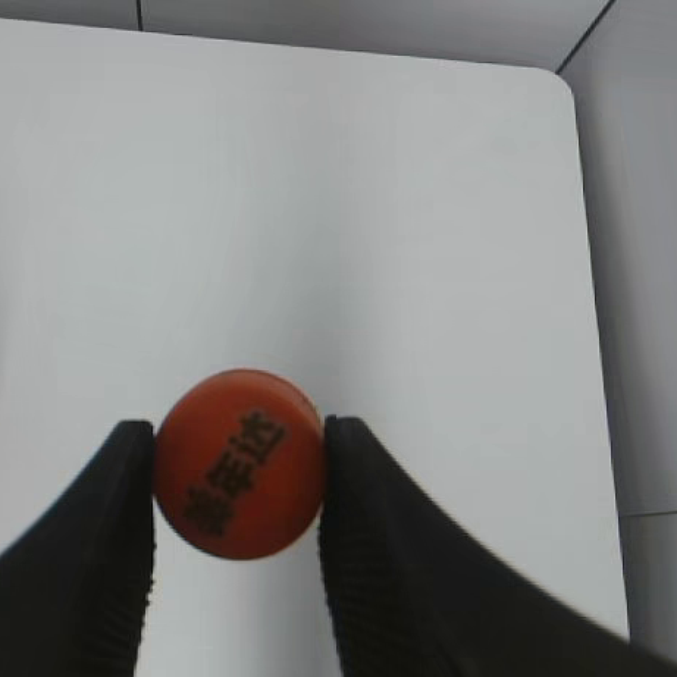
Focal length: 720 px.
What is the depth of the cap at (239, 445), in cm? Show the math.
Real size ~ 3.1 cm
Endpoints: (239, 369), (239, 560)
Size in pixels = 560 - 369 = 191 px
Distance from the camera = focal length * real size / size in pixels = 720 * 3.1 / 191 = 11.7 cm
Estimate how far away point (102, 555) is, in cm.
8.0
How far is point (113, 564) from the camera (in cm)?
8.3
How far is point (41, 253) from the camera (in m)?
0.526
